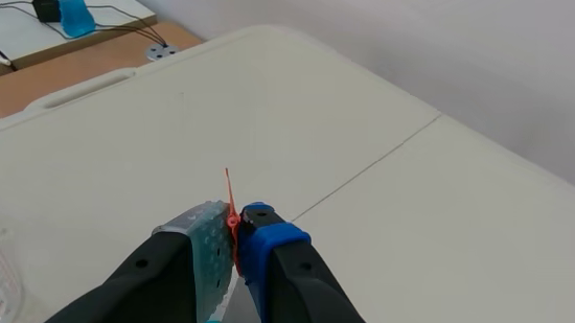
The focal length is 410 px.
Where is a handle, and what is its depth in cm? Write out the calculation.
Pixel: (113, 77)
Edges: (25, 110), (135, 70)
Apparent span = sqrt((135 - 25)^2 + (110 - 70)^2) = 117 px
Physical span: about 12.3 cm
Distance from the camera = focal length * physical span / apparent span = 410 * 12.3 / 117 = 43.1 cm
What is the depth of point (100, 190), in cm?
34.5
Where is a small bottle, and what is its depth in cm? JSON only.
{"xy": [77, 22], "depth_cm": 88.3}
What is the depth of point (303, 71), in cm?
47.7
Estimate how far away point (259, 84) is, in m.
0.456
